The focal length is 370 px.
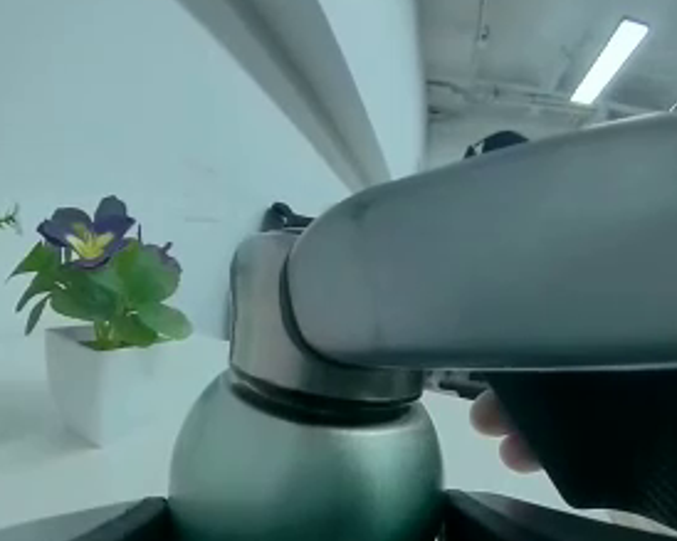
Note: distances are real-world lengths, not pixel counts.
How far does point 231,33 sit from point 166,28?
0.688ft

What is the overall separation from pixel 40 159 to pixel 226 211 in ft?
1.53

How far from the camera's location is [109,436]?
195 millimetres

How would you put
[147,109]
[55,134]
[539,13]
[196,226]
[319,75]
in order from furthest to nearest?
[539,13], [319,75], [196,226], [147,109], [55,134]

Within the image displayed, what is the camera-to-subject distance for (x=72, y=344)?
0.19 metres

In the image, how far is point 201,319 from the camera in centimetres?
78.9

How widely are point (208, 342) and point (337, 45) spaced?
2.719ft

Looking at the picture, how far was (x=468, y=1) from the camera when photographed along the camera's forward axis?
2626 mm

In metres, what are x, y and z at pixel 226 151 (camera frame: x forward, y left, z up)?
(0.796, 0.244, 0.267)

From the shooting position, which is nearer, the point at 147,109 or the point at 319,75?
the point at 147,109

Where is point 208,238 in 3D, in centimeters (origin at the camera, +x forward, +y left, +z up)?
(77.8, 27.8, 7.3)

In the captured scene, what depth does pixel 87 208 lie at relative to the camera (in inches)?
18.28

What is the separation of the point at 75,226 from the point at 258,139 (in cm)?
80.0

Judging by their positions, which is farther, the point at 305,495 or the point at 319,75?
the point at 319,75

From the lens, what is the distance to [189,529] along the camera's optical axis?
6.2 cm

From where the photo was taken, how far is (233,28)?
0.73 m

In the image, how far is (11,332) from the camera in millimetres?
356

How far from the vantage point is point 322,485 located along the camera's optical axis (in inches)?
2.31

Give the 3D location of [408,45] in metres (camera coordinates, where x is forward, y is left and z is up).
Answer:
(2.228, -0.461, 1.426)

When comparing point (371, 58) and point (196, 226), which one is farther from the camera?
point (371, 58)

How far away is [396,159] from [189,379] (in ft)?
6.90

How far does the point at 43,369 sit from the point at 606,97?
4.89 m

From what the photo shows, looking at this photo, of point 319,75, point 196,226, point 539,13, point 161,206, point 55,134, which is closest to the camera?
point 55,134
